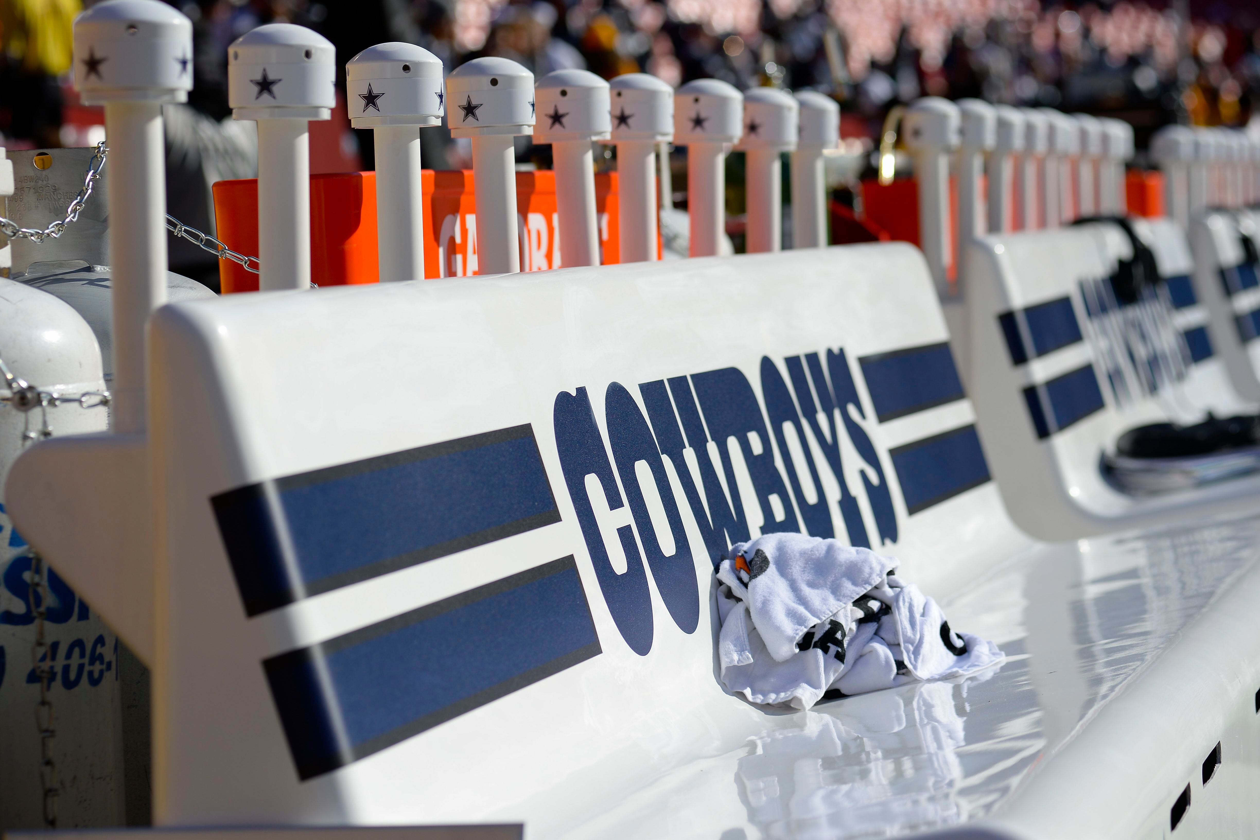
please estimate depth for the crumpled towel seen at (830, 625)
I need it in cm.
298.7 centimeters

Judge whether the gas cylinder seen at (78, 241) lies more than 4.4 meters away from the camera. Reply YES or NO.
NO

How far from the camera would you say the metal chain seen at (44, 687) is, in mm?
2629 millimeters

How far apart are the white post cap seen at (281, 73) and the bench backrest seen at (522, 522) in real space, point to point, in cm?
63.5 centimeters

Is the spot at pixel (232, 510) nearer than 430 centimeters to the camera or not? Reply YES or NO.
YES

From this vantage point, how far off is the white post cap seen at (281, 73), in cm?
272.4 centimeters

